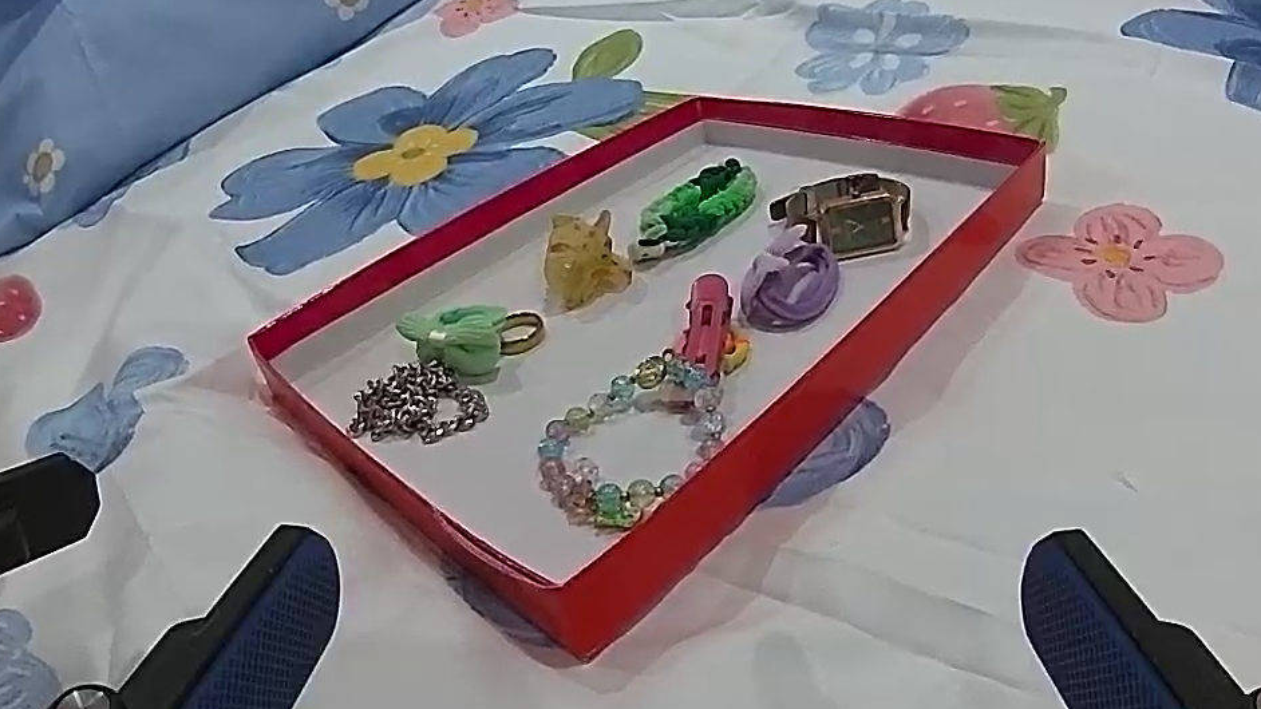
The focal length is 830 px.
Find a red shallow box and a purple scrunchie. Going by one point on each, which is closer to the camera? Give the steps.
Red shallow box: at (586, 587), depth ≈ 17.8 cm
Purple scrunchie: at (794, 278), depth ≈ 30.6 cm
Depths: 17.8 < 30.6
Closer to the camera: red shallow box
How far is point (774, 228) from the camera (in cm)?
37.1
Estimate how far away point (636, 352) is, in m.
0.304
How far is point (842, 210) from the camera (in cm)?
32.8
